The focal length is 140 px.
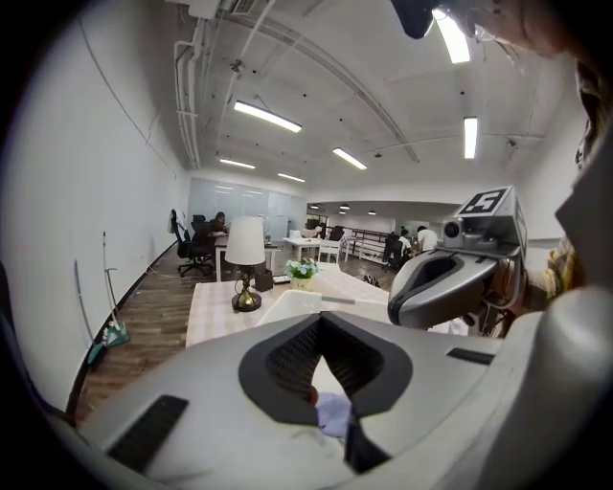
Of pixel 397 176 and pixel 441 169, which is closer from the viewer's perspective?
pixel 441 169

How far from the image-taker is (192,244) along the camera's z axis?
1953 mm

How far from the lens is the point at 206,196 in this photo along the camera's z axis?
4285mm

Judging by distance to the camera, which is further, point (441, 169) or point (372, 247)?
point (372, 247)

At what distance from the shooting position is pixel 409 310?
8.7 centimetres

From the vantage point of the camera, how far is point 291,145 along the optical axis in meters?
4.167

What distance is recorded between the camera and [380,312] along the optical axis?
29.4 centimetres

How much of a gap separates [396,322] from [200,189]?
20.042 feet

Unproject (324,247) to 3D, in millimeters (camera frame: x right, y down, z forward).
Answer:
(123, 118, 2552)

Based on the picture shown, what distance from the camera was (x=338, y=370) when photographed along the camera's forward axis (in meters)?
0.078

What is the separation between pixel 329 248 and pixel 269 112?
8.079 ft

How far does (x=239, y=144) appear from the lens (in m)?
4.054

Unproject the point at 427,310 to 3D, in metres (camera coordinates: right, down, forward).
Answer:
(0.077, 0.049, 0.081)

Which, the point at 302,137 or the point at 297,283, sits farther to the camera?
the point at 302,137

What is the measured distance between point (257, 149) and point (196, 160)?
2066 mm

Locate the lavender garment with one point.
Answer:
(332,413)

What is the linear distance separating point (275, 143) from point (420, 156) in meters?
4.367

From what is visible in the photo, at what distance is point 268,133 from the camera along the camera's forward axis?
3.463 m
